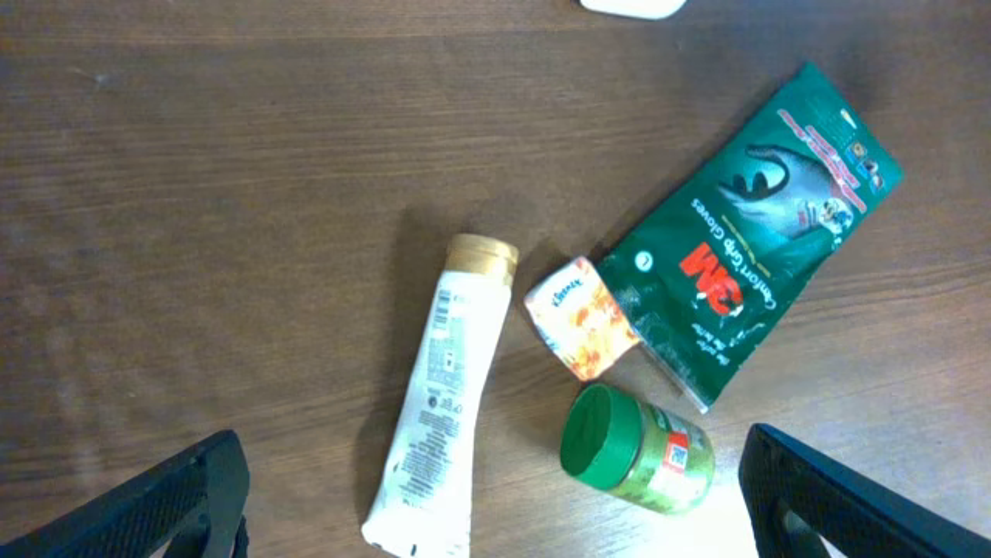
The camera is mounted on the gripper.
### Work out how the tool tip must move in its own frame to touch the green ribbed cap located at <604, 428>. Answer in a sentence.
It's 2.7 inches to the right, 5.9 inches down and 6.8 inches forward.

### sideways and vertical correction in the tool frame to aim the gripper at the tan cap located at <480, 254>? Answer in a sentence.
In the gripper frame, pointing the fingers straight at the tan cap located at <480, 254> calls for a shift of 0.4 inches to the left and 2.2 inches down.

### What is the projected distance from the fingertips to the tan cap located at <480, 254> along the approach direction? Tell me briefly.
8.9 inches.

